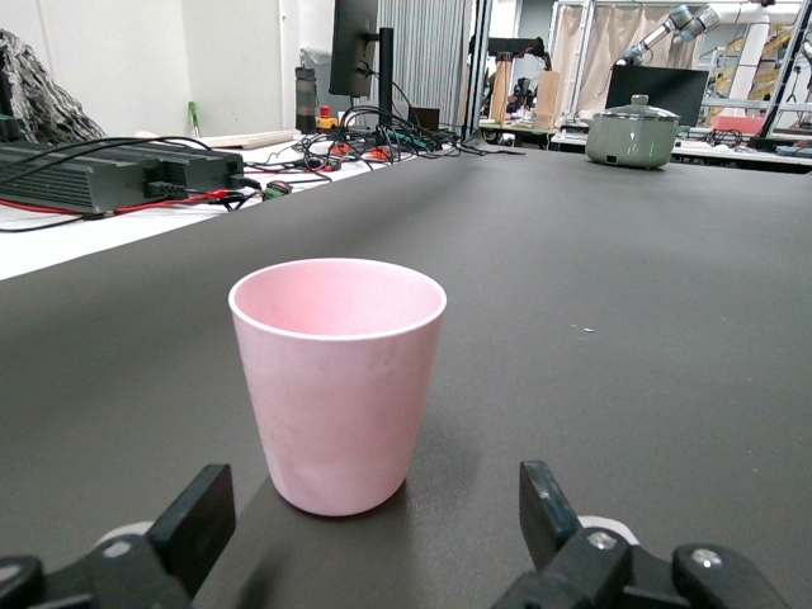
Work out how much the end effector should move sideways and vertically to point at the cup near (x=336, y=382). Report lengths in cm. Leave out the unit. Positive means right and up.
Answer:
-1, 4
